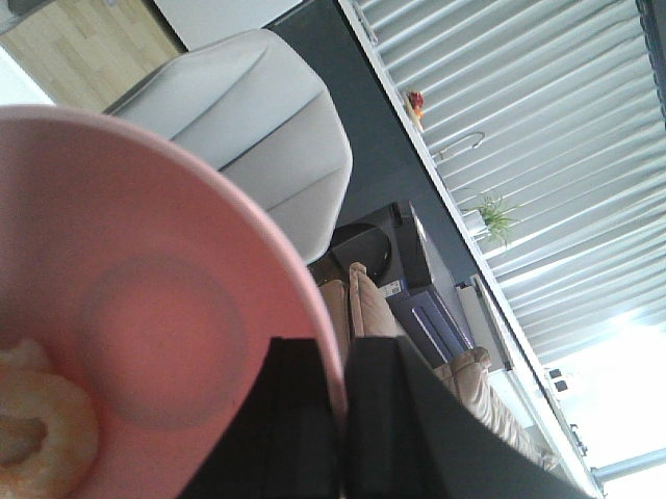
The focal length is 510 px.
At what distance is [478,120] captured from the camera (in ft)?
11.658

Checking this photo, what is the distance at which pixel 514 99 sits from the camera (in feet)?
11.469

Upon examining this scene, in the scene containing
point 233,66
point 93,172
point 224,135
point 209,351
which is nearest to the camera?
point 93,172

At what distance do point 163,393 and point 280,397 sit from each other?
0.093 meters

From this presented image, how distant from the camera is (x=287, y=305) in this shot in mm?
144

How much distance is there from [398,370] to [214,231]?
0.071 meters

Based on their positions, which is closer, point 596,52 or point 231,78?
point 231,78

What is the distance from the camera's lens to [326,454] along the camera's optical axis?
8.1cm

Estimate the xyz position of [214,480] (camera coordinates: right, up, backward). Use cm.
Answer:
(-1.6, -3.4, -7.3)

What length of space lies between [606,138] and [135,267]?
157.86 inches

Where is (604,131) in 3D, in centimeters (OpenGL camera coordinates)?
(189.0, 73.2, -356.6)

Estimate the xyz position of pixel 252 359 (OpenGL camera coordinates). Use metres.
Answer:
(-0.024, -0.038, -0.161)

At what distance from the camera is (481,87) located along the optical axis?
11.384 feet

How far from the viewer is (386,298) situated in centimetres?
174.1

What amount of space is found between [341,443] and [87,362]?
120 mm

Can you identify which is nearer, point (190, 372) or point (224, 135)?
point (190, 372)

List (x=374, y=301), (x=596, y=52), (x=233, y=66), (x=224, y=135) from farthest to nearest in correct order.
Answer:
(x=596, y=52) → (x=374, y=301) → (x=224, y=135) → (x=233, y=66)

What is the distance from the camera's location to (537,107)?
3513 millimetres

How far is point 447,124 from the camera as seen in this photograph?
11.651 ft

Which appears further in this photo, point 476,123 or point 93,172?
point 476,123

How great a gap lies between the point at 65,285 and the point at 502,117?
12.124ft

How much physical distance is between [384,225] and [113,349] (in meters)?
1.952

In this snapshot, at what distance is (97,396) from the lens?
0.179m
